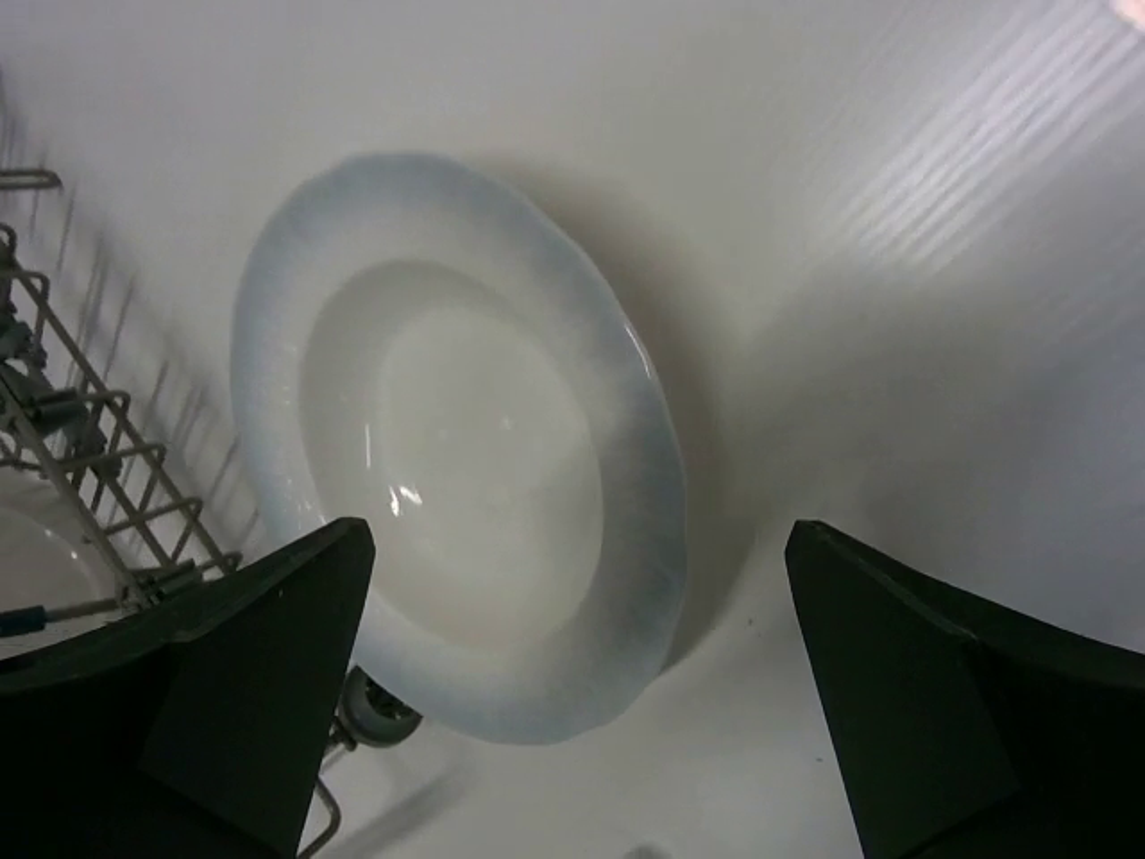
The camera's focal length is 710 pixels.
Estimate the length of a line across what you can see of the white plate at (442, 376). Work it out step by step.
Real size ≈ 17.6 cm
Edges: (324, 175), (598, 724)
Size in pixels = √((598 − 324)² + (724 − 175)²) = 614 px
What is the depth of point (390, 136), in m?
0.226
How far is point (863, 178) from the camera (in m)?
0.158
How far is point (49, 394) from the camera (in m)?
0.272
